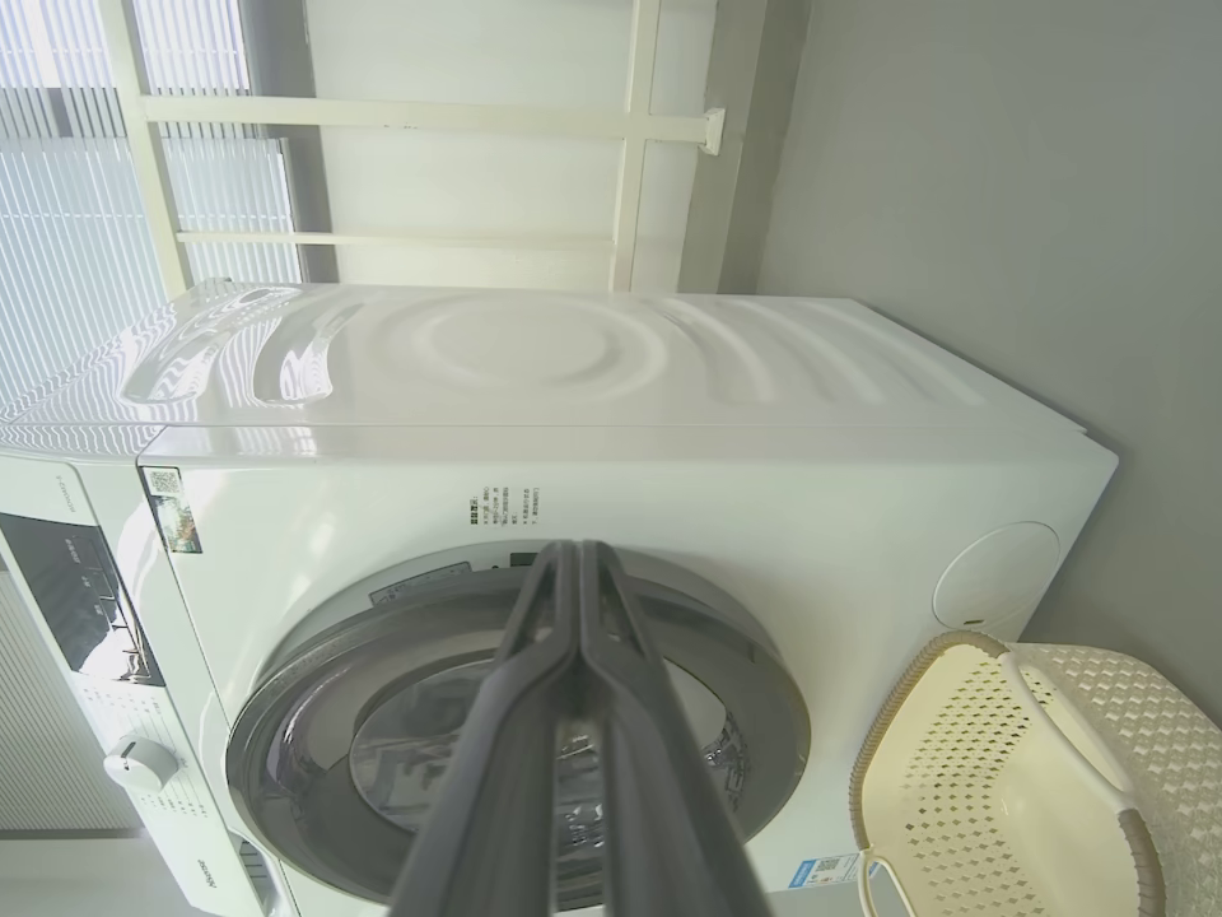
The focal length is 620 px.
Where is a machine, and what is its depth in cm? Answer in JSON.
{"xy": [637, 471], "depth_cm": 41.7}
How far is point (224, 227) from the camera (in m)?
1.24
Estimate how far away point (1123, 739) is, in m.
0.37
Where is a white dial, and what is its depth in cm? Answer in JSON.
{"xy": [139, 763], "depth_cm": 51.9}
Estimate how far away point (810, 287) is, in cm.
95.6
